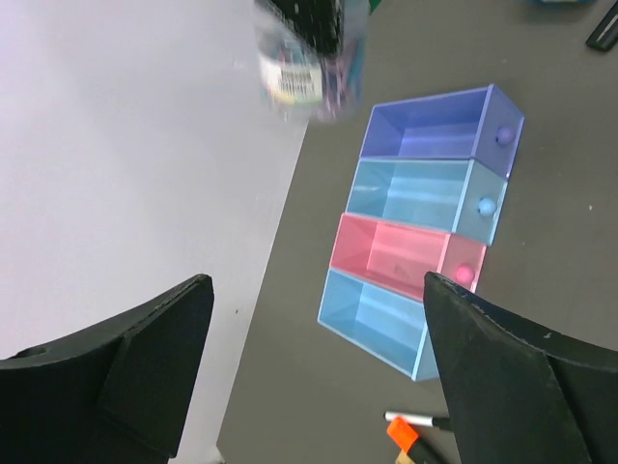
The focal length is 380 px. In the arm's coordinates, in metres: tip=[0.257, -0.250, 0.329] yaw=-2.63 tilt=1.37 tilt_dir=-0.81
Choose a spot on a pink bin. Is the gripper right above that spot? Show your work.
Pink bin: pixel (389, 255)
Where the gripper would land: (591, 335)
Offset right in the image ≈ -0.207 m
Offset up in the image ≈ 0.123 m
Image right, in the arm's axes = (cos(yaw), sin(yaw)) = (cos(-2.63), sin(-2.63)) = (-0.872, -0.490)
Image up, in the arm's axes = (-sin(yaw), cos(yaw)) = (0.490, -0.872)
Move = offset right × image right + offset up × image up = -0.207 × (-0.872, -0.490) + 0.123 × (0.490, -0.872) = (0.241, -0.006) m
Goal = tip + move = (0.257, -0.250) + (0.241, -0.006) = (0.498, -0.256) m
Length of the move = √(0.241² + (-0.006)²) = 0.241 m
Lined up (within 0.02 m)? 0.241 ≥ 0.02, so no
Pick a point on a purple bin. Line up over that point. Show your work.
Purple bin: pixel (464, 120)
Where the gripper would land: (591, 335)
Offset right in the image ≈ -0.066 m
Offset up in the image ≈ 0.258 m
Image right, in the arm's axes = (cos(yaw), sin(yaw)) = (cos(-2.63), sin(-2.63)) = (-0.872, -0.490)
Image up, in the arm's axes = (-sin(yaw), cos(yaw)) = (0.490, -0.872)
Move = offset right × image right + offset up × image up = -0.066 × (-0.872, -0.490) + 0.258 × (0.490, -0.872) = (0.184, -0.193) m
Goal = tip + move = (0.257, -0.250) + (0.184, -0.193) = (0.441, -0.443) m
Length of the move = √(0.184² + (-0.193)²) = 0.267 m
Lined up already (within 0.02 m)? 0.267 ≥ 0.02, so no
